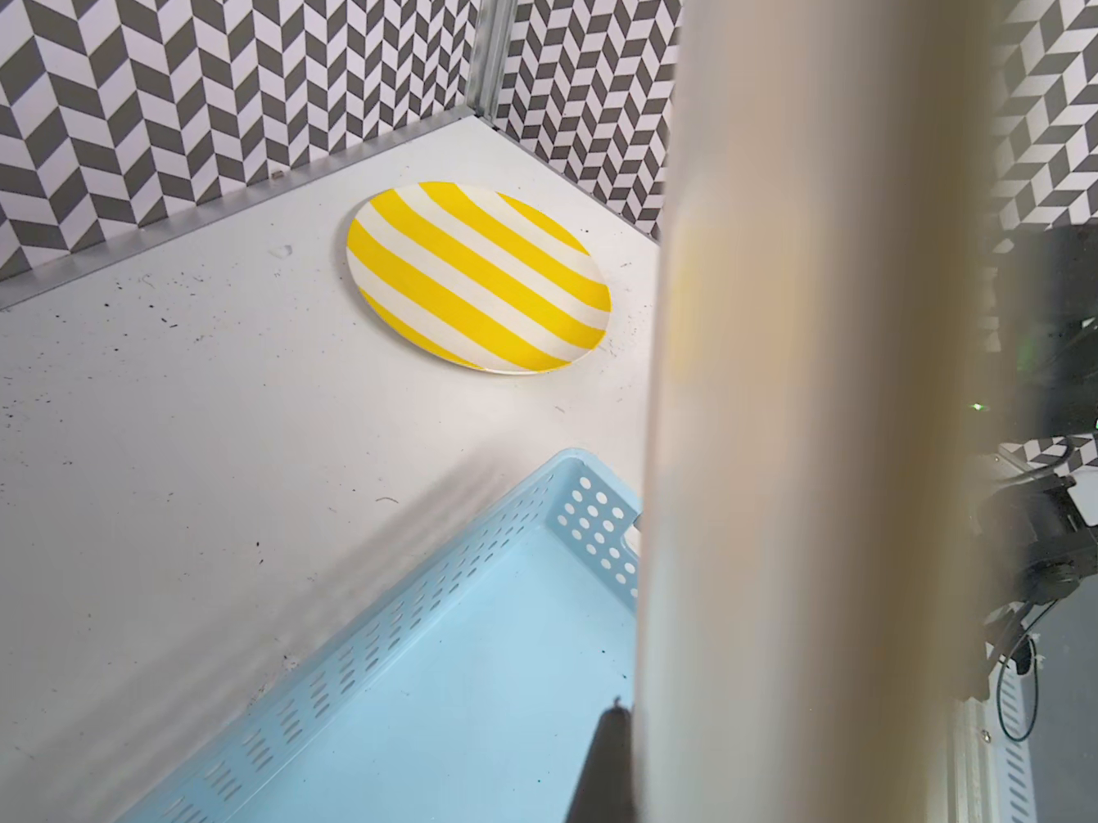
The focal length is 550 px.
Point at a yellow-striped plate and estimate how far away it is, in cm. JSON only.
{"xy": [481, 281], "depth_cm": 55.8}
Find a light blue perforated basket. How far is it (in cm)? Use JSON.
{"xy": [410, 752], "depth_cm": 31.5}
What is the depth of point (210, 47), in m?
0.42
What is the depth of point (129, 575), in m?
0.31
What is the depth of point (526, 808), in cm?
32.1
